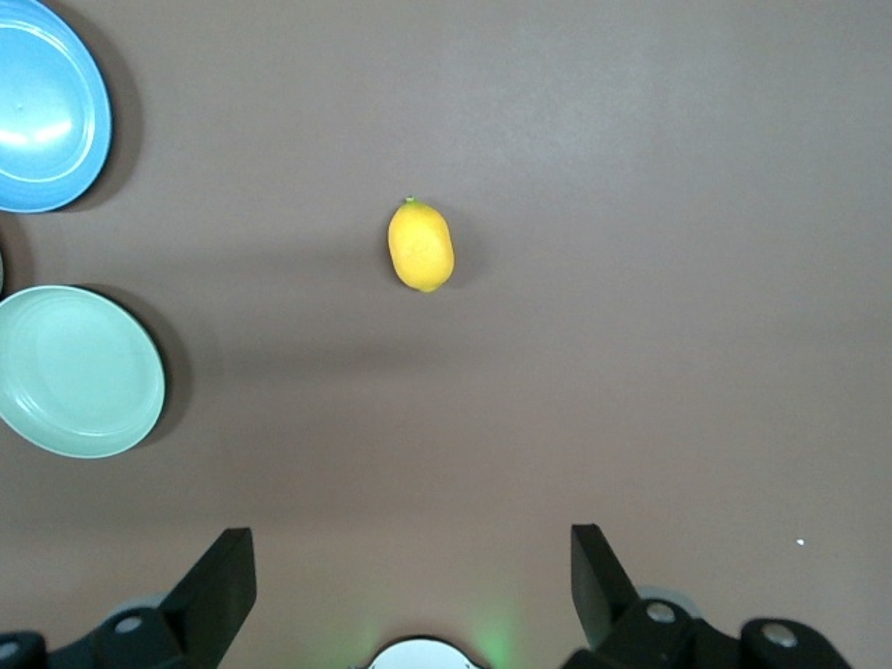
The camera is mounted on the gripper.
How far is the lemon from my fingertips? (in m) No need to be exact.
Approximately 0.37 m.

